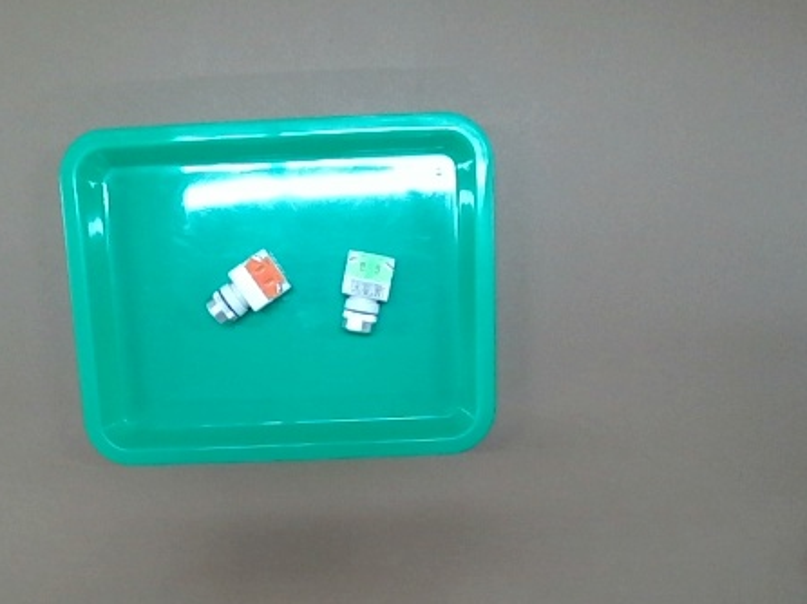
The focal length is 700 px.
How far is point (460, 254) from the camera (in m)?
0.563
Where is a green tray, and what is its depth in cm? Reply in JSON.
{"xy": [170, 205], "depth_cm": 56.2}
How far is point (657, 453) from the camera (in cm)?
58.8
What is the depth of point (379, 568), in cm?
60.9
